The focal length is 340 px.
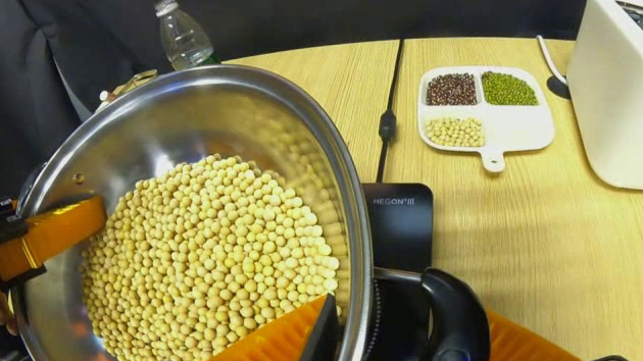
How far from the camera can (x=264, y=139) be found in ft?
0.632

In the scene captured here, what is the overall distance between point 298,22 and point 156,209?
1.468ft

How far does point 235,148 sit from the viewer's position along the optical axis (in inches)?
8.42

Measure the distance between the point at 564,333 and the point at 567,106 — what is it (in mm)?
279

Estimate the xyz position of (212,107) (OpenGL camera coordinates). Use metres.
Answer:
(-0.070, 0.050, -0.194)

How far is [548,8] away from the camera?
0.347 m

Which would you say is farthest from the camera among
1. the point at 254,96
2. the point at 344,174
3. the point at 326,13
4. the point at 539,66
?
the point at 326,13

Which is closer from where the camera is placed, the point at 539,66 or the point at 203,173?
the point at 203,173

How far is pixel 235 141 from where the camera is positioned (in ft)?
0.686

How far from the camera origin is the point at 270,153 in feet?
0.649

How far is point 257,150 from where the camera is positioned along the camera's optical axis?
0.204 metres

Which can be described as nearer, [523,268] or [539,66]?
[523,268]

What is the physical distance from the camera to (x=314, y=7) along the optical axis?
476 mm

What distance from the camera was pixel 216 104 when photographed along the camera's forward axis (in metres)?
0.191

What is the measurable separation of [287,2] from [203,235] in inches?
18.44

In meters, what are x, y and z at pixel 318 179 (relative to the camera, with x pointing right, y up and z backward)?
(-0.001, 0.000, -0.173)

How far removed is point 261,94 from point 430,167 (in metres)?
0.194

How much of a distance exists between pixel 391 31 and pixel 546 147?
347 millimetres

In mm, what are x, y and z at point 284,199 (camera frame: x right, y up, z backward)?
(-23, -13, -199)

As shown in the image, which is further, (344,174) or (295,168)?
(295,168)

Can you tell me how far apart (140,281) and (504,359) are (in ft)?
0.713

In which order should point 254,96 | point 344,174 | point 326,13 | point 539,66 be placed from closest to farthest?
1. point 344,174
2. point 254,96
3. point 539,66
4. point 326,13

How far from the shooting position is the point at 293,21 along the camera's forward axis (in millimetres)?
508
